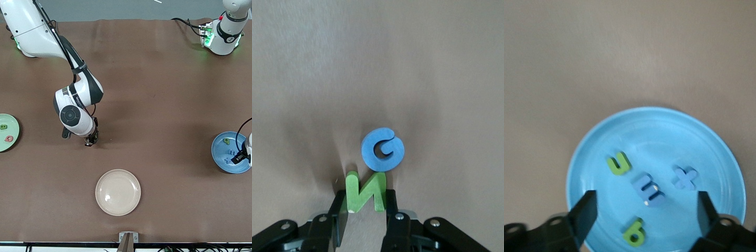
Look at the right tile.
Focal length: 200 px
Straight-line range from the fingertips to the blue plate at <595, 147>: eleven centimetres.
